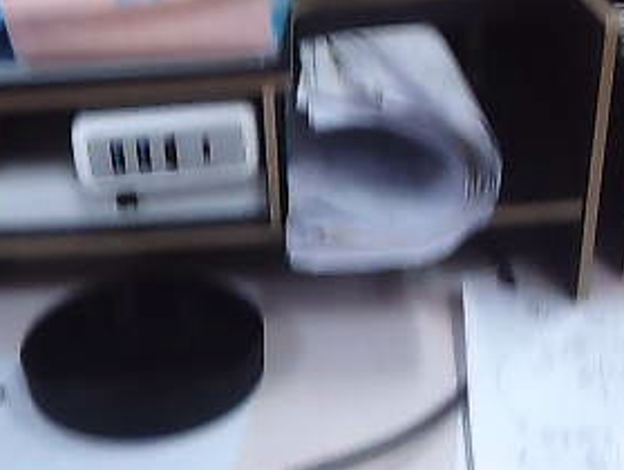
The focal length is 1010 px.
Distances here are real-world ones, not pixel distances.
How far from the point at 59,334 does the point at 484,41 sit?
244 mm

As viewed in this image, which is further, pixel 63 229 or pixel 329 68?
pixel 63 229

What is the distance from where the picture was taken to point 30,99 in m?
0.41

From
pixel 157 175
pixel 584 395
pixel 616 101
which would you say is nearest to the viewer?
pixel 584 395

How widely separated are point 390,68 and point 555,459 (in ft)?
0.52

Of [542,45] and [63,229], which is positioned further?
[542,45]

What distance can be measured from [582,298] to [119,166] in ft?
0.67

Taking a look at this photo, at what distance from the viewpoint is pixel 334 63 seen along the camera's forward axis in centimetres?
41.5

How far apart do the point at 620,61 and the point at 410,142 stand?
4.30 inches

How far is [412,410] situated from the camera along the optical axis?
0.39m

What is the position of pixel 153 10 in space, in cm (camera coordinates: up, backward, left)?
(8.5, -38.6, 6.0)

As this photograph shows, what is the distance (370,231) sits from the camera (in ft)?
1.31

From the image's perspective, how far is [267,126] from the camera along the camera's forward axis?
0.42m

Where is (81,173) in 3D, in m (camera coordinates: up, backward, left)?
(0.026, -0.423, 0.097)

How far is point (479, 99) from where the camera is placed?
50.5 centimetres

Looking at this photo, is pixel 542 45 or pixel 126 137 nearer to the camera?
pixel 126 137

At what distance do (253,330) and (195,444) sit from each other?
58mm

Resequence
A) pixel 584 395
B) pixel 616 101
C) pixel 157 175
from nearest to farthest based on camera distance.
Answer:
pixel 584 395 → pixel 157 175 → pixel 616 101

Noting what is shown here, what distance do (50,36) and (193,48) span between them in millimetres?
56

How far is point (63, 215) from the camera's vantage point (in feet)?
1.46

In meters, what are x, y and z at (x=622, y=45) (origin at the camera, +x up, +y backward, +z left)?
(0.083, -0.482, -0.135)

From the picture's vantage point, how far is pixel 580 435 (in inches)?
14.60

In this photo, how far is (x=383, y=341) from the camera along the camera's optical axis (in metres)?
0.43
